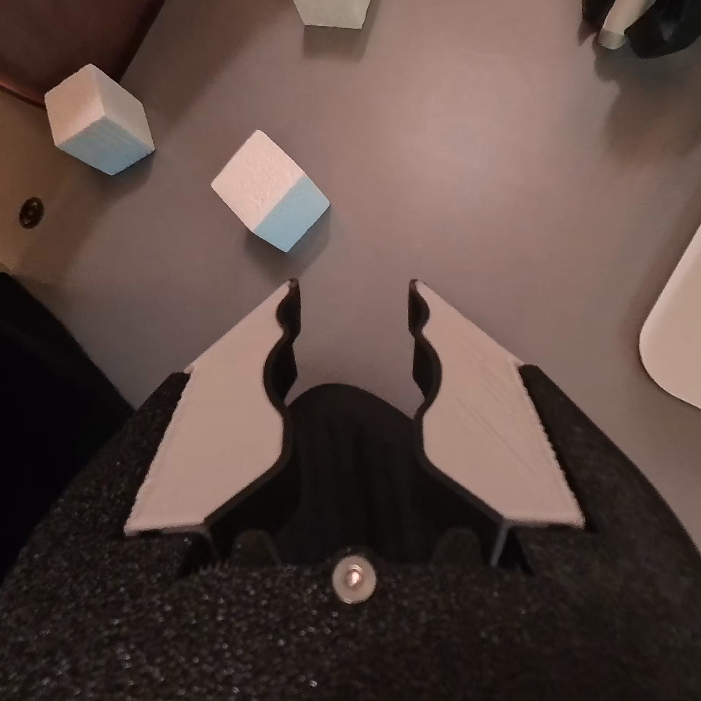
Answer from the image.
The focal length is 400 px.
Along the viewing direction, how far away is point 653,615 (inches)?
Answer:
2.1 inches
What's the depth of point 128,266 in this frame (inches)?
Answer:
13.0 inches
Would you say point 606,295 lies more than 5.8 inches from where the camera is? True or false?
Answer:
true
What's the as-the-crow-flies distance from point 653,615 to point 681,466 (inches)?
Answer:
8.3 inches
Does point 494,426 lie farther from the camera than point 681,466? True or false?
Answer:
false
